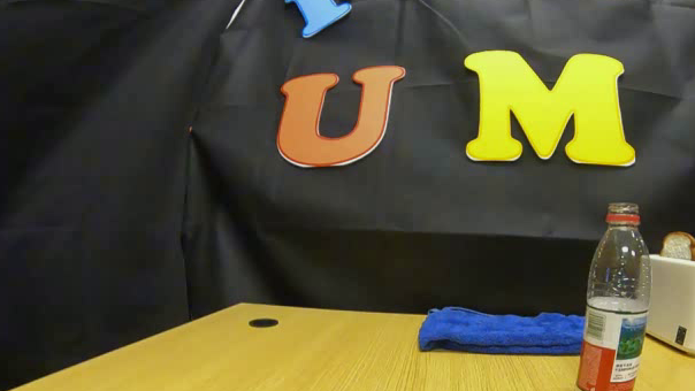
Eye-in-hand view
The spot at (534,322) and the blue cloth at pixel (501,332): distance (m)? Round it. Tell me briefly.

Looks like 0.08 meters.

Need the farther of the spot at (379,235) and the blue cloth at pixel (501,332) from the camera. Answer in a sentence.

That's the spot at (379,235).

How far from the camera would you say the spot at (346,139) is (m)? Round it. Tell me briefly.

Approximately 0.82 meters.

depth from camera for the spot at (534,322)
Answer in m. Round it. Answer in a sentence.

That's 0.48 meters.

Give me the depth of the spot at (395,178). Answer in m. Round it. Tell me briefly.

0.74 meters or so.

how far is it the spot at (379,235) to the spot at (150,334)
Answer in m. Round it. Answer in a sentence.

The distance is about 0.64 meters.

